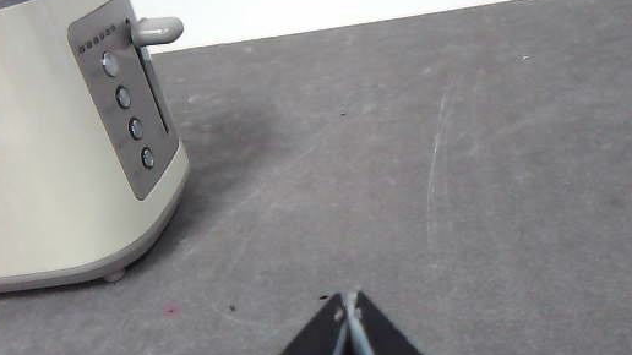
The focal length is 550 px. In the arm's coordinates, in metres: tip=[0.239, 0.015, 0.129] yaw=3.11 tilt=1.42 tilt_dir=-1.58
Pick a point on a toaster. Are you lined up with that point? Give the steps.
Toaster: at (67, 156)
Spot straight below the gripper: below the picture
Gap right in the picture ~ -0.158 m
Gap up in the picture ~ 0.180 m
Picture right, in the arm's axes = (cos(yaw), sin(yaw)) = (cos(3.11), sin(3.11)) = (-1.000, 0.032)
Picture up, in the arm's axes = (-sin(yaw), cos(yaw)) = (-0.032, -1.000)
Move = gap right * picture right + gap up * picture up = -0.158 * (-1.000, 0.032) + 0.180 * (-0.032, -1.000) = (0.152, -0.185) m
Goal = tip + move = (0.239, 0.015) + (0.152, -0.185) = (0.391, -0.170) m
Length of the move = sqrt(0.152**2 + (-0.185)**2) = 0.239 m
Lined up (within 0.02 m)? 0.239 >= 0.02, so no
